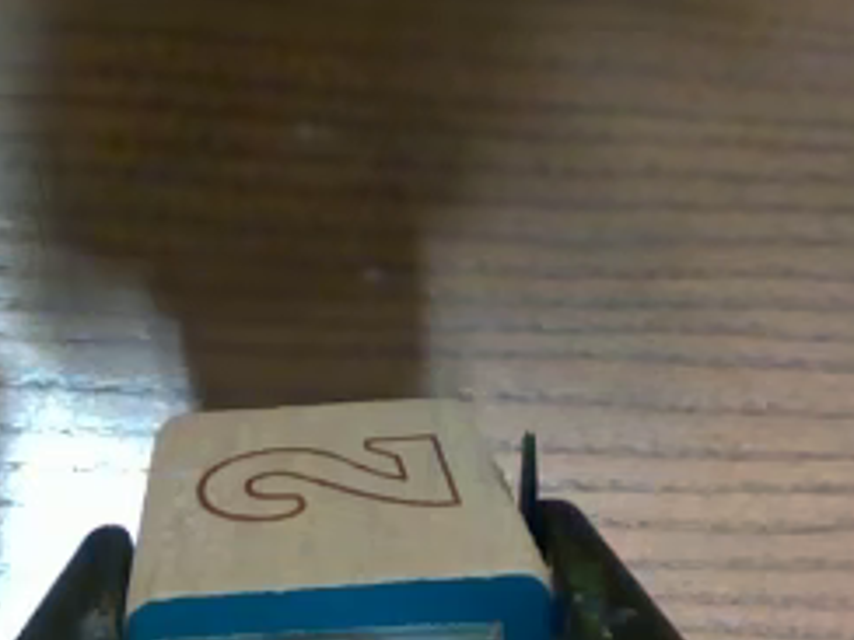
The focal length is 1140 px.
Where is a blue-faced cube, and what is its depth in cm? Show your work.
Pixel: (337, 631)
Edges: (127, 622), (551, 622)
Size in pixels = 551 - 127 = 424 px
Physical size ≈ 2.9 cm
Depth = focal length · physical size / size in pixels = 1140 · 2.9 / 424 = 7.8 cm
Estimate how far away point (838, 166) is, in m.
0.131
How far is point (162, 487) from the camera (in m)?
0.090
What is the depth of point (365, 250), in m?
0.127
